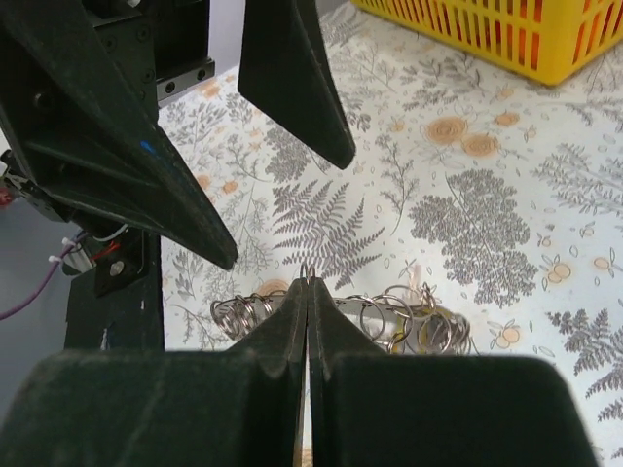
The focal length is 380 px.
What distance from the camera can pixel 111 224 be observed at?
0.460 meters

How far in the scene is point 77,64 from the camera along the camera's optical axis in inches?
4.08

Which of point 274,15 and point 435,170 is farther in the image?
point 435,170

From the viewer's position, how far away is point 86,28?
10.5 centimetres

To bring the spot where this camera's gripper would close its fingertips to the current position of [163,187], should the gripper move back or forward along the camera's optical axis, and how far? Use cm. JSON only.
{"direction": "back", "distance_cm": 2.2}

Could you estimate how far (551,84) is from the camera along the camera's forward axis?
34.9cm

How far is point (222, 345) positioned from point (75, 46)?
275 millimetres

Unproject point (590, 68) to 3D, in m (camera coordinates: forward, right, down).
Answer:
(0.354, 0.261, -0.159)

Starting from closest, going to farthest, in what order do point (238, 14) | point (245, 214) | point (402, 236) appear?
point (402, 236) → point (245, 214) → point (238, 14)

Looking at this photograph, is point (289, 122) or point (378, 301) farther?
point (378, 301)

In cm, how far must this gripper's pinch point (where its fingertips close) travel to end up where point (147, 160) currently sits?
7.3

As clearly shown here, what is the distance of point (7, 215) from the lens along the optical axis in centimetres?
65.6

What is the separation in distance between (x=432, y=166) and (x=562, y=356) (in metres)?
0.193

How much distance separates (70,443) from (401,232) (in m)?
0.319

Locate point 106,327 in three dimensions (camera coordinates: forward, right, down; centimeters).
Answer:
(40.5, -21.9, 9.6)

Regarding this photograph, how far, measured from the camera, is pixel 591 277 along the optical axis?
0.254 meters

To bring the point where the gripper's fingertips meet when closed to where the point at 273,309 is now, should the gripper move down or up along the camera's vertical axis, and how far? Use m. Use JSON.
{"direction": "down", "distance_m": 0.044}

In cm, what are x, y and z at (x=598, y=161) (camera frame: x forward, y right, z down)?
(29.9, 22.7, -6.0)

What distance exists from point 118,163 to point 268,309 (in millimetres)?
219

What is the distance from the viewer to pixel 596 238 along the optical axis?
267 millimetres

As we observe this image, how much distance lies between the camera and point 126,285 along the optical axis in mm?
433

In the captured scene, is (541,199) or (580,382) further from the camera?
(541,199)

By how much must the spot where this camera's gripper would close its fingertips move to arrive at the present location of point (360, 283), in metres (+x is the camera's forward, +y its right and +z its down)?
(0.169, 0.042, 0.019)

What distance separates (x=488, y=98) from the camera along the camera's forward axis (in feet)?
1.254

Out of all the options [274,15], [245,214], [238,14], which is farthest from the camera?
[238,14]

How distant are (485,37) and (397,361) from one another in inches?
17.29

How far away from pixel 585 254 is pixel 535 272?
0.035 metres
